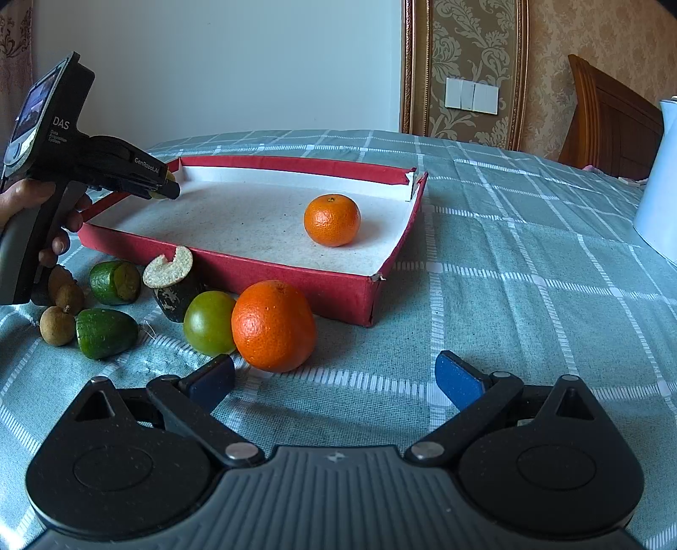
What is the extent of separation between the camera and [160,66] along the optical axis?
2.199 ft

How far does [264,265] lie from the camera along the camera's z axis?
0.171 metres

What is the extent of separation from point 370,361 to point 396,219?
0.161m

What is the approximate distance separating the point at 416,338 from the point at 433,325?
15 mm

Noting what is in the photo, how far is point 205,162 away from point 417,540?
1.408ft

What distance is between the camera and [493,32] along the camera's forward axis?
0.607 metres

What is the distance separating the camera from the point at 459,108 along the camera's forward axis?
75.3cm

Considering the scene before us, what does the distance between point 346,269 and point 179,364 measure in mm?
128

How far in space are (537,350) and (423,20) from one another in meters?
0.853

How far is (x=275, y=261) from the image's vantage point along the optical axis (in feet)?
0.764

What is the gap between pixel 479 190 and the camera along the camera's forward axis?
35.6 cm

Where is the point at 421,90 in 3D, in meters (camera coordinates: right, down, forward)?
(0.232, -0.516, 0.720)

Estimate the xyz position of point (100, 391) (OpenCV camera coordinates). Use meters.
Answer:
(-0.067, 0.031, 0.067)

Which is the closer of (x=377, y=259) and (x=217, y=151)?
(x=377, y=259)

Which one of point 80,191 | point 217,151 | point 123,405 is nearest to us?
point 123,405

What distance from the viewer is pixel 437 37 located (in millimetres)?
628

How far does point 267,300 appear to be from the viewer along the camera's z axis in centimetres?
13.8

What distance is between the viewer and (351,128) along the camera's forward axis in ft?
2.798

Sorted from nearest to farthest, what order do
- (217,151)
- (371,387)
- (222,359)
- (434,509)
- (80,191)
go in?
(434,509)
(222,359)
(371,387)
(80,191)
(217,151)

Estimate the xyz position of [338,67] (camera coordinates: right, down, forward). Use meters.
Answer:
(0.009, -0.602, 0.740)

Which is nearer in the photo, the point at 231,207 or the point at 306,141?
the point at 231,207

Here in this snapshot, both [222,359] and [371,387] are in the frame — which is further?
[371,387]

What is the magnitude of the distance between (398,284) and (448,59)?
80.7 cm
